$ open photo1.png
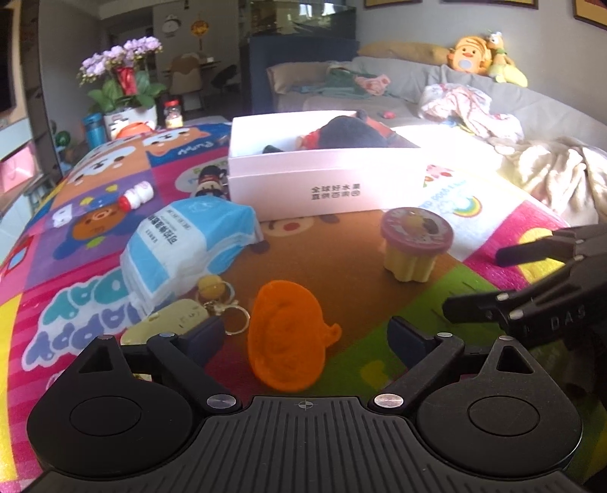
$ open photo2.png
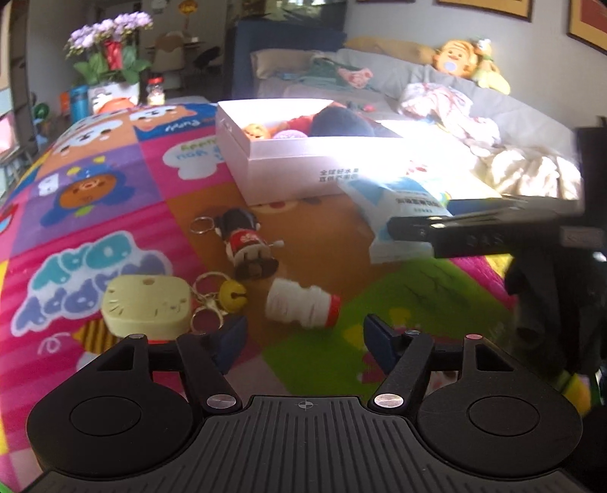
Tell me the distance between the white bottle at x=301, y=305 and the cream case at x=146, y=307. 89 mm
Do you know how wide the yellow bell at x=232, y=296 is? 20 mm
